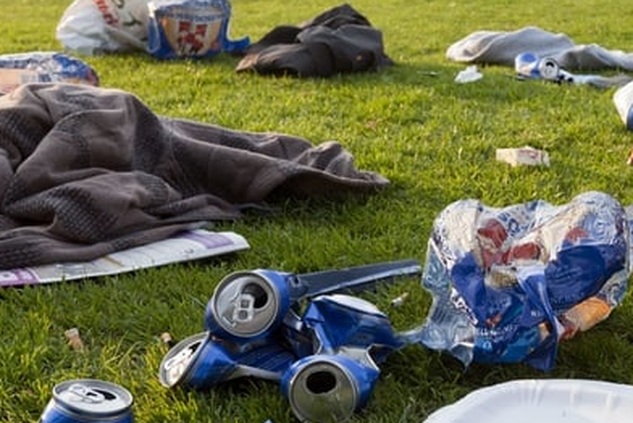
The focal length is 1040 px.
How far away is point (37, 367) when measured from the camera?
7.43ft

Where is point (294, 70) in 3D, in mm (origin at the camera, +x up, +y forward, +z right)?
(725, 5427, -103)

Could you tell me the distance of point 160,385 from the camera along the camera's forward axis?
2.14 metres

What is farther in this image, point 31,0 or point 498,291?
point 31,0

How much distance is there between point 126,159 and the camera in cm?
325

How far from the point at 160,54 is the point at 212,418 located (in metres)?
4.42

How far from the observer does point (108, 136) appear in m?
3.26

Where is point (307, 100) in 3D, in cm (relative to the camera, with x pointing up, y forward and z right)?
(51, 489, -3)

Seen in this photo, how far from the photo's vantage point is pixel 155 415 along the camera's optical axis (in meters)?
2.03

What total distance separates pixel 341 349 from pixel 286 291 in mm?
160

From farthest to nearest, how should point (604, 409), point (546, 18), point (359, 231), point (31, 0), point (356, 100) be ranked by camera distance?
point (31, 0)
point (546, 18)
point (356, 100)
point (359, 231)
point (604, 409)

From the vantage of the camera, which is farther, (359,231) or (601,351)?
(359,231)

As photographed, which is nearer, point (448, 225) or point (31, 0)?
point (448, 225)

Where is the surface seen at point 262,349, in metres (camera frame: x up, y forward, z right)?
(-0.28, 2.13, -0.10)

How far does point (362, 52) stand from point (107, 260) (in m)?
2.98

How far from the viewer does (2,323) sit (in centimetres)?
249

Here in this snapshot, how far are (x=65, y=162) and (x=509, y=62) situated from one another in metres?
3.32

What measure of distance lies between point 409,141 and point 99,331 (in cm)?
187

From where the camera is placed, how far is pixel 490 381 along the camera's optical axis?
2.10 meters

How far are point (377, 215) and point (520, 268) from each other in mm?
1003

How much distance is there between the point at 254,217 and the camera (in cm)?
321

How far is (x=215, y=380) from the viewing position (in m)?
2.09

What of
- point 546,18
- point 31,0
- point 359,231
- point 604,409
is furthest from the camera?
point 31,0
